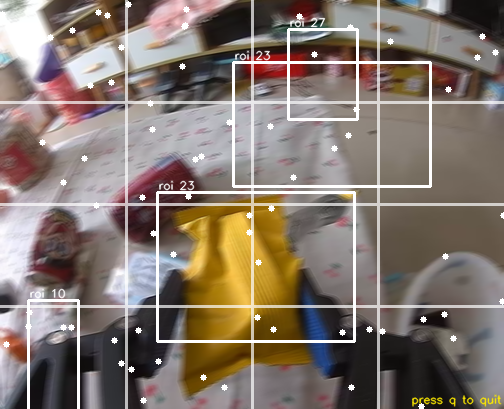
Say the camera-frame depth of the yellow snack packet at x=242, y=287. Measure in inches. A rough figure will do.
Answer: Roughly 4 inches.
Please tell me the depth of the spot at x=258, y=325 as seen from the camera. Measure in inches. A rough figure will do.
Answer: Close to 3 inches.
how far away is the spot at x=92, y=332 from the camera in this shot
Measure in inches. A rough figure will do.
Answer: It's 7 inches away.
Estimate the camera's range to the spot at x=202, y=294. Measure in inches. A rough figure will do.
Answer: The depth is 4 inches.
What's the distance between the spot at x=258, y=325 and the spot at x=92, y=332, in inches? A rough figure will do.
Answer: I'd say 8 inches.
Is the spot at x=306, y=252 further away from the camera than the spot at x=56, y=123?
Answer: no
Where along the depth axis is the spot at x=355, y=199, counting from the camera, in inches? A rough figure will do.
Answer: Its depth is about 9 inches.
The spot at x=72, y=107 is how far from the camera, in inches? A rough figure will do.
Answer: Approximately 45 inches.
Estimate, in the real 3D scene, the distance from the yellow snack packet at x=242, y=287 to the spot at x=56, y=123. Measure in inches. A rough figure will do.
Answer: The distance is about 79 inches.
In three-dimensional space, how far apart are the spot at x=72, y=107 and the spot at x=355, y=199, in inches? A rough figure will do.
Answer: About 63 inches apart.
